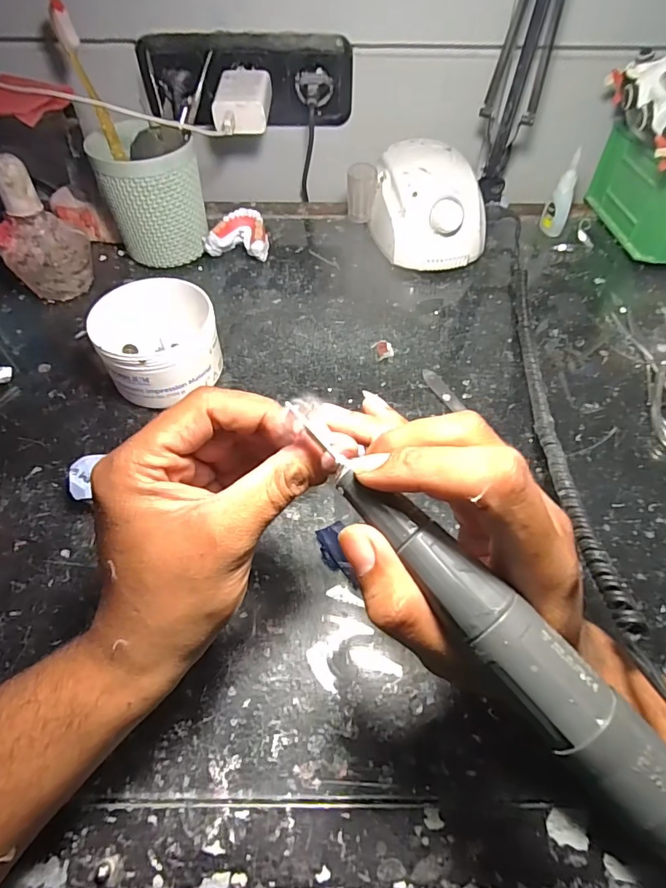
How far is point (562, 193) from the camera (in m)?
0.509
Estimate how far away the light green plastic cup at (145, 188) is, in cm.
47.9
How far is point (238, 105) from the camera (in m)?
0.467
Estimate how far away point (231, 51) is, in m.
0.481
